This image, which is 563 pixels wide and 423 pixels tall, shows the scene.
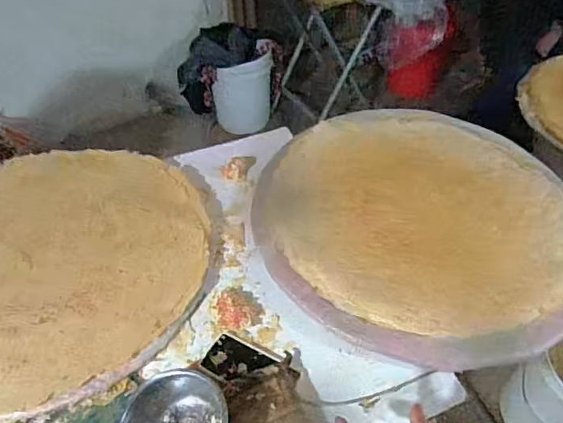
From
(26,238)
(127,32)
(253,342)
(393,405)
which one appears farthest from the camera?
(127,32)

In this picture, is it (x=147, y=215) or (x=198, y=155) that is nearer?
(x=147, y=215)

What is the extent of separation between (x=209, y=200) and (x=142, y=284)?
0.846ft

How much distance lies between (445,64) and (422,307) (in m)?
2.061

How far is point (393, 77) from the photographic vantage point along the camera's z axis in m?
2.320

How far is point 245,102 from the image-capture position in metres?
2.387

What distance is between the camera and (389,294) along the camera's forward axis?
0.809m

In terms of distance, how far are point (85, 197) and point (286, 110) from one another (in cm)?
158.8

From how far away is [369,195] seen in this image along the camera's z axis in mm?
978

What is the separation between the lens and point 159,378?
2.287ft

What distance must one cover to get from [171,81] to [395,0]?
1.081 metres

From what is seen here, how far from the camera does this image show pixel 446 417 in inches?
53.58

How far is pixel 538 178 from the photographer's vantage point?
1027 mm

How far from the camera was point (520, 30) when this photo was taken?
231.9 cm

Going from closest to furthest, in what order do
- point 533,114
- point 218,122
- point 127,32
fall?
point 533,114 < point 127,32 < point 218,122

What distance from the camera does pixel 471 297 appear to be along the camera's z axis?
2.660ft

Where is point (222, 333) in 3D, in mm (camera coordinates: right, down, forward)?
(-103, 218, 806)

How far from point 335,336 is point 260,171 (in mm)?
455

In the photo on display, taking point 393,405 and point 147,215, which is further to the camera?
point 147,215

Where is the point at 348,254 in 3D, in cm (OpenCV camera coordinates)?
(12.6, 8.5, 86.8)

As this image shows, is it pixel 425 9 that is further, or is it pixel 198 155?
pixel 425 9

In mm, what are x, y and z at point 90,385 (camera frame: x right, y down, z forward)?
(-308, 283, 736)

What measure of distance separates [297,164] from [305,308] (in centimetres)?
34.8
